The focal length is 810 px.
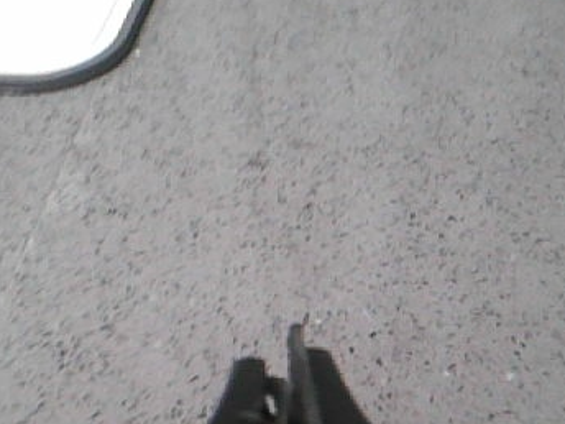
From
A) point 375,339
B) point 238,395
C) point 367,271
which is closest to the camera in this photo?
point 238,395

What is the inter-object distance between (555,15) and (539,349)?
22.3 cm

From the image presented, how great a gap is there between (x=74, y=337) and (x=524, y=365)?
0.153 metres

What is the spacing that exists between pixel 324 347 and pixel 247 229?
0.211 feet

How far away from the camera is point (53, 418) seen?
0.260 m

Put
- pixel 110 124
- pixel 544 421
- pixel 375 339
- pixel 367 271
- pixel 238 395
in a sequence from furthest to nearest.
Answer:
pixel 110 124 → pixel 367 271 → pixel 375 339 → pixel 544 421 → pixel 238 395

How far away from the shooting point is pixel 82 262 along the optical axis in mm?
308

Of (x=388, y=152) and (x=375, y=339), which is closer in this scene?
(x=375, y=339)

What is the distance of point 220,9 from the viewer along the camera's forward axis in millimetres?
445

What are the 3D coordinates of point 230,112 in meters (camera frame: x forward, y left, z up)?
(0.375, 0.024, 0.046)

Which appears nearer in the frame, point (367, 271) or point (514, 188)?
point (367, 271)

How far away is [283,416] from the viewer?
9.7cm

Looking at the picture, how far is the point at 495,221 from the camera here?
1.044 feet

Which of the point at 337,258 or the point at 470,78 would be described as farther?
the point at 470,78

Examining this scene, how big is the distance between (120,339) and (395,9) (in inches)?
9.85

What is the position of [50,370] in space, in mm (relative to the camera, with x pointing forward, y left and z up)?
(273, 78, -53)

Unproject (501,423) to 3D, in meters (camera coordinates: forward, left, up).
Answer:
(0.254, -0.068, -0.065)

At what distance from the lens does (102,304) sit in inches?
11.54

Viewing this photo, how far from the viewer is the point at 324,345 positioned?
0.909 feet

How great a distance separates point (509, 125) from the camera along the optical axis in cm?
36.2

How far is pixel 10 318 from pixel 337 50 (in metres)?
0.212

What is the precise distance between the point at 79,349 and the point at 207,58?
184 millimetres

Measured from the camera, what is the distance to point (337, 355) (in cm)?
27.3
